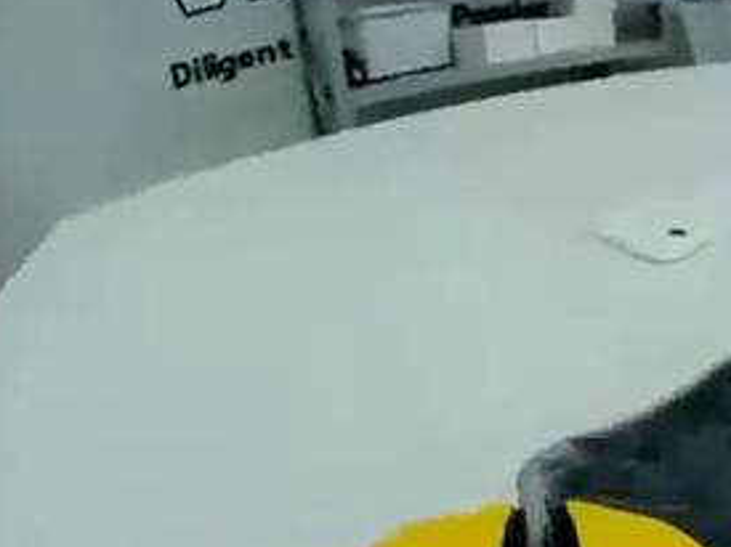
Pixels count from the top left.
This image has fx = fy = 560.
**Judging by depth only, is the point at (x=150, y=179) nearer to the viewer than the point at (x=389, y=327)?
A: Yes B: No**
B: No

**What depth would a depth sensor at the camera report for the point at (x=503, y=450)?
A: 35.8 cm B: 24.2 cm C: 52.9 cm D: 16.4 cm**
D: 16.4 cm

**I'd like to know the distance between the point at (x=410, y=373) and the point at (x=131, y=519).
A: 12.1 cm B: 7.3 cm**
A: 12.1 cm

**For the point at (x=304, y=234) and the point at (x=410, y=373), whose distance to the camera is larger?
A: the point at (x=304, y=234) B: the point at (x=410, y=373)**
A: the point at (x=304, y=234)

